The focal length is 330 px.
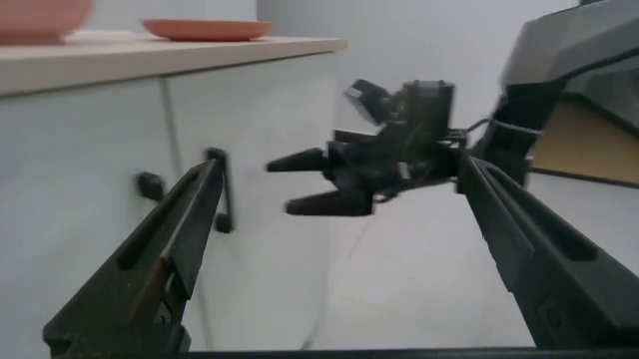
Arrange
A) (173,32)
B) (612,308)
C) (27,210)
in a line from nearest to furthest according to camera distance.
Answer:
(612,308) → (27,210) → (173,32)

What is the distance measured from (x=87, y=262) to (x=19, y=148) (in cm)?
11.5

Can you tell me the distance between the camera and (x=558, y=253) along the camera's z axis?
7.7cm

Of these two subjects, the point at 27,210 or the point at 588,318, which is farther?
the point at 27,210

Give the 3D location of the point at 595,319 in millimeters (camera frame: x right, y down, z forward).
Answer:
(56, 27, 65)

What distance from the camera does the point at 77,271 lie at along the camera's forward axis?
0.915 feet

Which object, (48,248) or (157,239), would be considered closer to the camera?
(157,239)

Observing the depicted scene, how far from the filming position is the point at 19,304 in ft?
0.797

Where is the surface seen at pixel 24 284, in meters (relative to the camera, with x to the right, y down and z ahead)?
(-0.219, 0.074, 0.243)

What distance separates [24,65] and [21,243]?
12.5 cm

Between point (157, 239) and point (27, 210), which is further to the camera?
point (27, 210)

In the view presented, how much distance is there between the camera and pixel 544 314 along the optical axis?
79mm

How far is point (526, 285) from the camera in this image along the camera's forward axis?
0.280 feet

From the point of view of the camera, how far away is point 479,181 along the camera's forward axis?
0.359 ft

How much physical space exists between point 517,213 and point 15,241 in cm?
30.7

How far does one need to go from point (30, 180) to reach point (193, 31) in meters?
0.213

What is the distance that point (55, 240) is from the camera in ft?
0.840

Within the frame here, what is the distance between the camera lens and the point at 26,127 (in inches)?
8.66

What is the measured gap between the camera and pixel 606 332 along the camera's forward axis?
0.063 meters

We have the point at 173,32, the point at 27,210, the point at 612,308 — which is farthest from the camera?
the point at 173,32

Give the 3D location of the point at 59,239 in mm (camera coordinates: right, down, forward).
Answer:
(-206, 43, 259)

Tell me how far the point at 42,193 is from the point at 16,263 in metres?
0.052

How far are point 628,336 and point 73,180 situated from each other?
0.323 m
